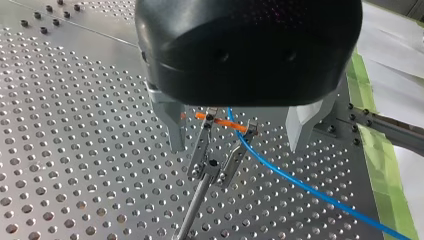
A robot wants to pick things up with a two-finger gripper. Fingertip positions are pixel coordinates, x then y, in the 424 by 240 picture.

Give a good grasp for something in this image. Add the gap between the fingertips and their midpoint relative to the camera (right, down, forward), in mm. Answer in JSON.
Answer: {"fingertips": [[270, 156], [274, 195]], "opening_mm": 58, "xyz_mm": [68, 55, 367]}

